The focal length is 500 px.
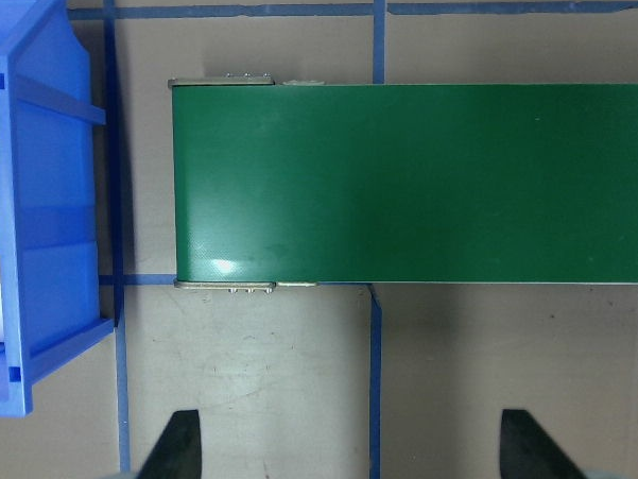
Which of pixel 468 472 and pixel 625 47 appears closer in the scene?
pixel 625 47

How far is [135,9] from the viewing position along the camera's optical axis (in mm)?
447

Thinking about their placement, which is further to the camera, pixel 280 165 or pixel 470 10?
pixel 470 10

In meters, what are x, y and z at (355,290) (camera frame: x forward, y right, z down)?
(0.466, 0.034, 0.048)

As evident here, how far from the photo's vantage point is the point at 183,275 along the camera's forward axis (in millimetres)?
400

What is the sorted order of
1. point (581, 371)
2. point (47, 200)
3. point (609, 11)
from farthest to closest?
point (581, 371)
point (609, 11)
point (47, 200)

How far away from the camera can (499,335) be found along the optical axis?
0.47 meters

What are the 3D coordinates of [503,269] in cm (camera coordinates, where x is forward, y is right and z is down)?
(39.3, 14.7, 2.4)

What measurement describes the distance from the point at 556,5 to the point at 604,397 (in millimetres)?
363

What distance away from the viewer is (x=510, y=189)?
0.39 meters

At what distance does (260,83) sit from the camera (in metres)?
0.39

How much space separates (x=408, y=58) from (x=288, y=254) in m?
0.21

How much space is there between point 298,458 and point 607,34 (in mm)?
484

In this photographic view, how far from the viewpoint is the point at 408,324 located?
1.532 feet

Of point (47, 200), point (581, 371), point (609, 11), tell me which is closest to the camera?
point (47, 200)

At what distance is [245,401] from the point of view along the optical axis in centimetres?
48.0

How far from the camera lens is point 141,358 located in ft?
1.57

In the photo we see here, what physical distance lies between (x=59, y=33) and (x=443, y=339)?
1.379 feet

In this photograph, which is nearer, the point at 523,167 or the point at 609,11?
the point at 523,167

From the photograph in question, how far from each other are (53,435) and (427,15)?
536mm

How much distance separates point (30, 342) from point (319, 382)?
0.812 feet

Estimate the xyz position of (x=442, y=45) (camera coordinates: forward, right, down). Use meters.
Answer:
(0.441, 0.110, -0.173)

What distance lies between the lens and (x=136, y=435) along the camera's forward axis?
0.49 meters
